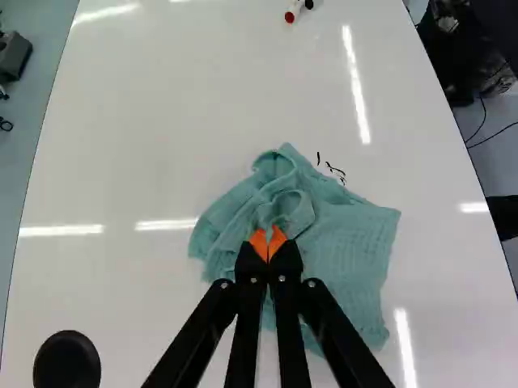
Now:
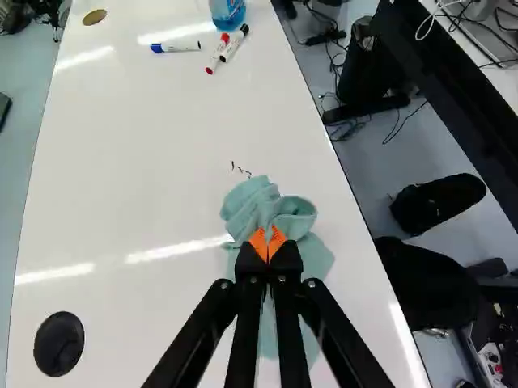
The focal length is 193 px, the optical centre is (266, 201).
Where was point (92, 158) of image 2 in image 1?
[123, 122]
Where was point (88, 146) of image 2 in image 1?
[118, 104]
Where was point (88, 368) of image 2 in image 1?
out of view
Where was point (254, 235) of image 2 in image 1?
moved
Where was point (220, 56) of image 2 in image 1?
[306, 1]
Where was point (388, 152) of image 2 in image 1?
hidden
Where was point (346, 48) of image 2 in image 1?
hidden
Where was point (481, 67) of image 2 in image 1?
out of view
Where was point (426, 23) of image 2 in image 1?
out of view
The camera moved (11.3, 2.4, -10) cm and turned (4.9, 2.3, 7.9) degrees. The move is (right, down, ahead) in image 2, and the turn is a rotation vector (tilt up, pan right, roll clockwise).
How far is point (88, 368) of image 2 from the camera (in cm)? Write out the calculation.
Match in image 1: out of view, so can't triangulate
Depth ≈ 25.1 cm
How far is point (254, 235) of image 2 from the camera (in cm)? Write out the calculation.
Match in image 1: it moved, so can't triangulate
Depth ≈ 17.0 cm
